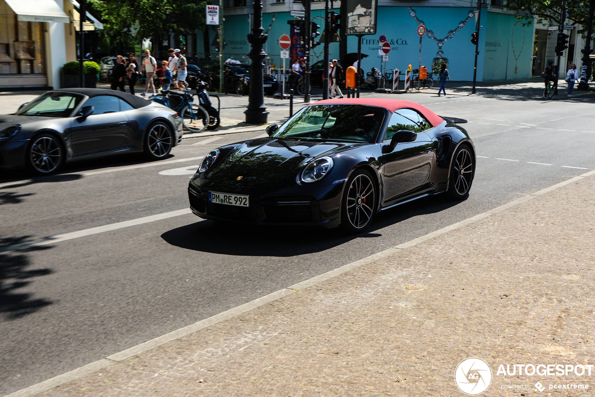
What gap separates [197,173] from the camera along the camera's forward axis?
6.42 m

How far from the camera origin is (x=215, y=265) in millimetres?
5254

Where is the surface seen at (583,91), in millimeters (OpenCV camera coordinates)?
(17526, -6548, 37219)

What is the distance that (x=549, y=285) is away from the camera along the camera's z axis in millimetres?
4551

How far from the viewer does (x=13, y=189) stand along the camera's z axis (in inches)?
334

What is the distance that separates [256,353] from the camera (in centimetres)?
348

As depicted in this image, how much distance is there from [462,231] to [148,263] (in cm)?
316

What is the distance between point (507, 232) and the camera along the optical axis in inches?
244

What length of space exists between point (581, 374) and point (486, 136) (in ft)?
41.0

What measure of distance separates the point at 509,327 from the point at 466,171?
4493 mm

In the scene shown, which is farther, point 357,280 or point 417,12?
point 417,12

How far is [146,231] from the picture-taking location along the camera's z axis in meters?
6.40

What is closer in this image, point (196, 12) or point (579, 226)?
point (579, 226)

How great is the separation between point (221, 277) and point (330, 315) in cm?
125

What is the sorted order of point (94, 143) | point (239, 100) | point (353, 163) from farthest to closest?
point (239, 100), point (94, 143), point (353, 163)

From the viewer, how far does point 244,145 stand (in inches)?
265

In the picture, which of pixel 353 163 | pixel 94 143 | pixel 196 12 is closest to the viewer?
pixel 353 163

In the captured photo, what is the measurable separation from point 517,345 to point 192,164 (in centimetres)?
805

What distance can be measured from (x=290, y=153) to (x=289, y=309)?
2.39 m

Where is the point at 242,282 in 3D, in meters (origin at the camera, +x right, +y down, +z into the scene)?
(-0.44, 0.67, 4.84)

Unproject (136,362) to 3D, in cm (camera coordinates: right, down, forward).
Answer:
(-89, 91, 337)

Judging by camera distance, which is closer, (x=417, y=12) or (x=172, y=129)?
(x=172, y=129)

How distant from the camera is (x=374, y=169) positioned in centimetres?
628
